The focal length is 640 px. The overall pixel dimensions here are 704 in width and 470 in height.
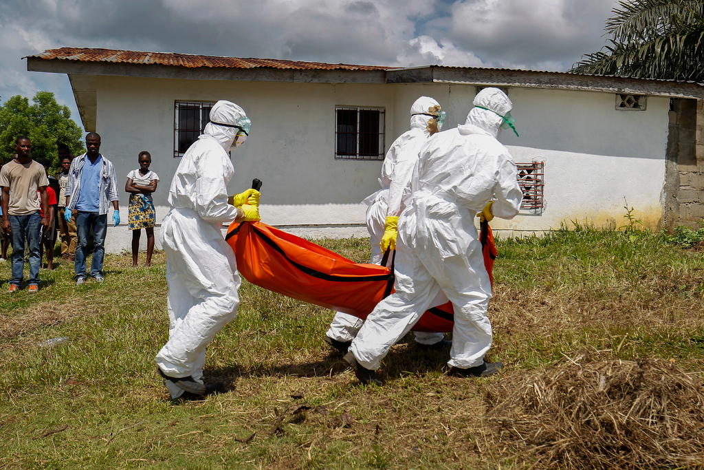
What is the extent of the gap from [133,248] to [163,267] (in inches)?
22.4

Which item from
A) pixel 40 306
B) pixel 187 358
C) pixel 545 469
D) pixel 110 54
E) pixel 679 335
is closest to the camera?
pixel 545 469

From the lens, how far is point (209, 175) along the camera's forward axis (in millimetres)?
4211

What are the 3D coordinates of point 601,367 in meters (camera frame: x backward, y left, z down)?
(-3.61, -1.40, 0.74)

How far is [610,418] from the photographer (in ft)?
10.8

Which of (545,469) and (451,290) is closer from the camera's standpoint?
(545,469)

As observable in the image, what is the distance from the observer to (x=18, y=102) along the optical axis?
132ft

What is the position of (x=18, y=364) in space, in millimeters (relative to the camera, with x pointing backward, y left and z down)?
(-5332, 2769, 1072)

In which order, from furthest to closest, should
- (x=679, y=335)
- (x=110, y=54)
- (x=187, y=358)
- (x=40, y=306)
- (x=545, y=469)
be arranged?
(x=110, y=54)
(x=40, y=306)
(x=679, y=335)
(x=187, y=358)
(x=545, y=469)

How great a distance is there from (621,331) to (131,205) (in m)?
6.65

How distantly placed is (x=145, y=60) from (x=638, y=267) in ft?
25.4

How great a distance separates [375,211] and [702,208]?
7928 millimetres

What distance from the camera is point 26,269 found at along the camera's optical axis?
9305mm

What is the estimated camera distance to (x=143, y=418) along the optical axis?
13.7ft

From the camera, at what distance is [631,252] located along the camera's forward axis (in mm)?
8047

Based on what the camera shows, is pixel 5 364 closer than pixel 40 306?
Yes

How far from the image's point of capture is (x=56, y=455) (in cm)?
366

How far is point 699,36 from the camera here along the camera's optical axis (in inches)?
529

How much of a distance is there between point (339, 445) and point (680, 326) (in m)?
3.23

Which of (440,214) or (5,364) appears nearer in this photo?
(440,214)

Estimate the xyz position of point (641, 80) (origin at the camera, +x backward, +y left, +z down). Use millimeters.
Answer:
(-10250, -4610, -2467)

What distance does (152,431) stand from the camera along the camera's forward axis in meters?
3.93

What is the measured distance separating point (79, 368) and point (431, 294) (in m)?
2.87
